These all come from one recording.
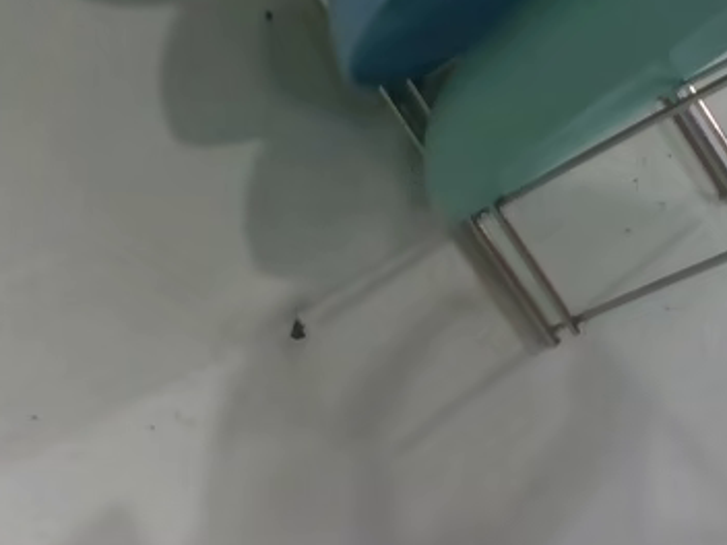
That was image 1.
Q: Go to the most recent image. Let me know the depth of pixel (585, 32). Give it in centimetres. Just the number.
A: 21.9
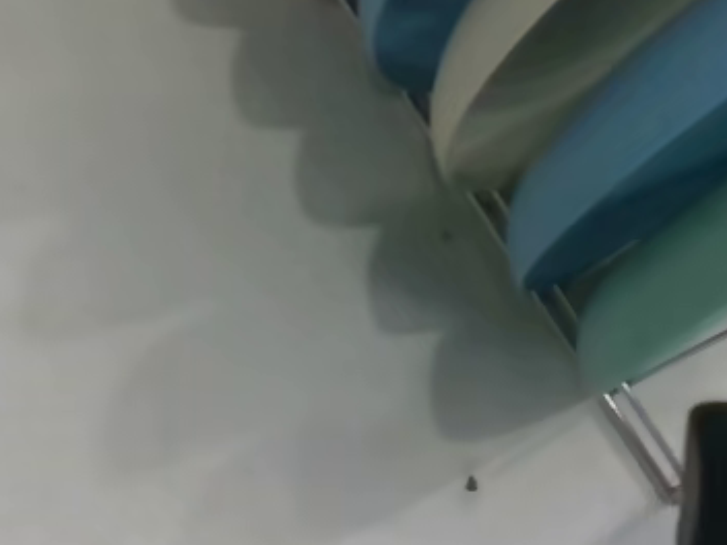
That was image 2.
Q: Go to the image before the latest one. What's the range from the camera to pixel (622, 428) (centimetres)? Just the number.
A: 33.9
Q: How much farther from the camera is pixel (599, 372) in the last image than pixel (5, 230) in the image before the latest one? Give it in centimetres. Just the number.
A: 5.8
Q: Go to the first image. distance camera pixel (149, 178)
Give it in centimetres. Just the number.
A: 29.9
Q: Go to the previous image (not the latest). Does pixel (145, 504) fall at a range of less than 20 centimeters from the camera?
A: no
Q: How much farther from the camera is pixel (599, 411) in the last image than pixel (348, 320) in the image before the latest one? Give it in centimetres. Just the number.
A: 9.2
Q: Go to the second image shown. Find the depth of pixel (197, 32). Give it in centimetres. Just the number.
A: 39.3
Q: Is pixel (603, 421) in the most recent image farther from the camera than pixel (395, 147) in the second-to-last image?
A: yes
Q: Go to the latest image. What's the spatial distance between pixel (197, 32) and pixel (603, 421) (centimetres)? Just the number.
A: 17.7
